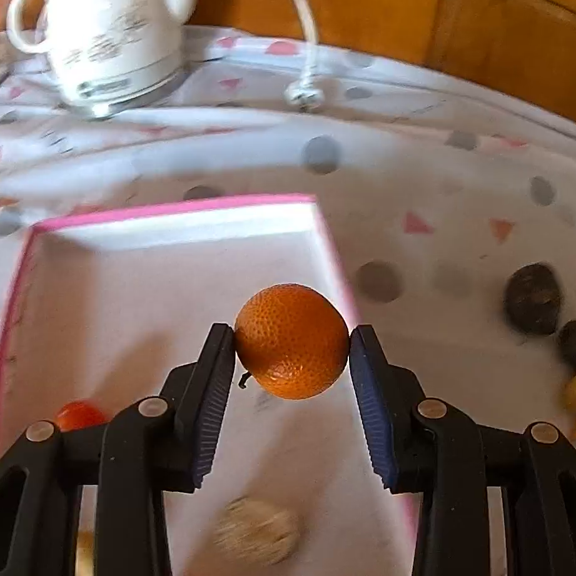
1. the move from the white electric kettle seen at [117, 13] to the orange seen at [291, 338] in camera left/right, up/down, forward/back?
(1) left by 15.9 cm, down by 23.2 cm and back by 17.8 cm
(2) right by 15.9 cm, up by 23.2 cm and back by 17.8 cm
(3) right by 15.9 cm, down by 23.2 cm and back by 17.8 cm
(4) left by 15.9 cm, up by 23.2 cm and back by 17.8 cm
3
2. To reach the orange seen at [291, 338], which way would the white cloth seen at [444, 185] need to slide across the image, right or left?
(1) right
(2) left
2
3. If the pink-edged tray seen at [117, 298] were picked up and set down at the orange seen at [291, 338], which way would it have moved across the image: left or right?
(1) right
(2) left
1
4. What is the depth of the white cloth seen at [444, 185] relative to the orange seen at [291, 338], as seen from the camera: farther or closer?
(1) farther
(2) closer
1
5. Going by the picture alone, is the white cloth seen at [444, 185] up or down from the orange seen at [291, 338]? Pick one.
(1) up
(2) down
1
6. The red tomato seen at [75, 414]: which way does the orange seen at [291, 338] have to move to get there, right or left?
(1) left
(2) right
1
